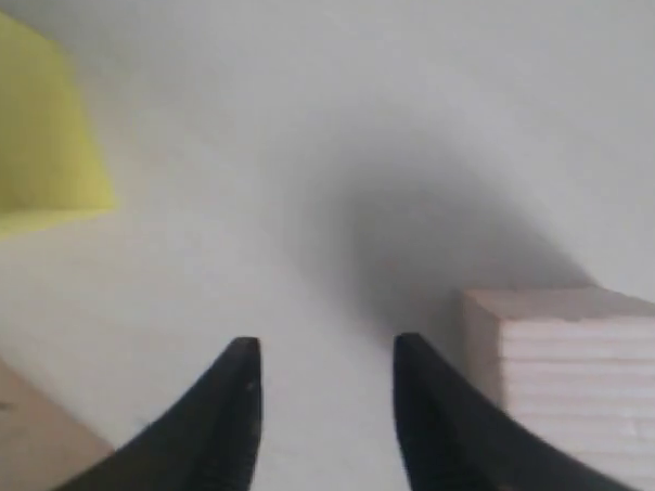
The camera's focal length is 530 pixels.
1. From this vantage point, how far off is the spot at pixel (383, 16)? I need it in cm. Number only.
18.8
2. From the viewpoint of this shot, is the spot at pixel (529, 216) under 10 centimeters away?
no
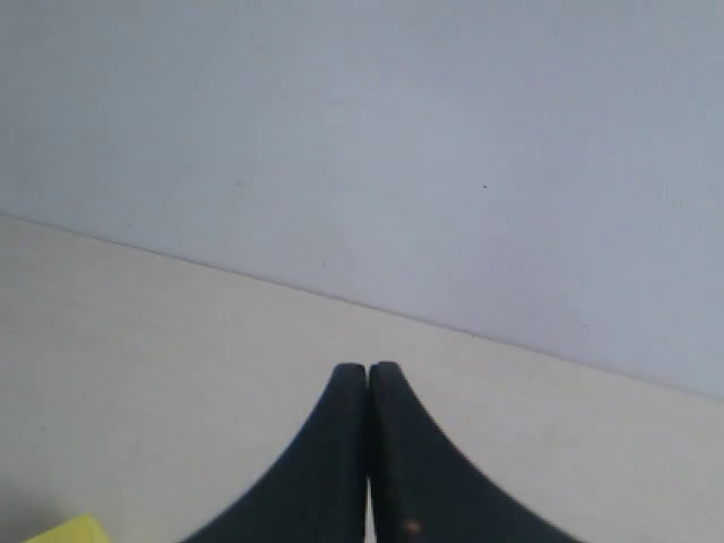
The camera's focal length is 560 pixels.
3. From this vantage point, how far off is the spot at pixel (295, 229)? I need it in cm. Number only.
56.6
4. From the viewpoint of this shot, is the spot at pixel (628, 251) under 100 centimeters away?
yes
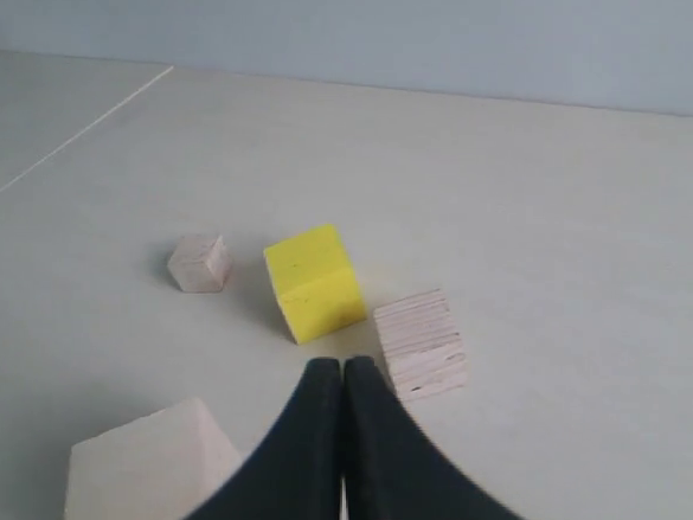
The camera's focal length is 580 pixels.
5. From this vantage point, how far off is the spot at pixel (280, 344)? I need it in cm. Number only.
48.8
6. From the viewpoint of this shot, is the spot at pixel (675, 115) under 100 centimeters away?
yes
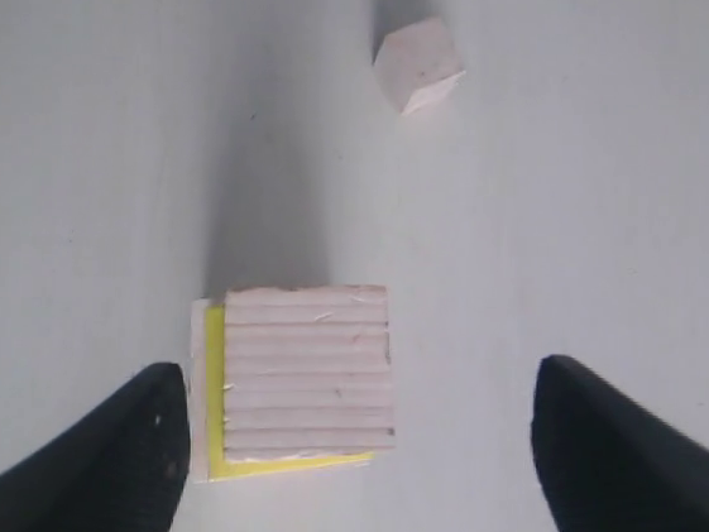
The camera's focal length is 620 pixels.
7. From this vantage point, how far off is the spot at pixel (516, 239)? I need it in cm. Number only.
41.8
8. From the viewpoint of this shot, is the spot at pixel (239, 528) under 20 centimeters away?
no
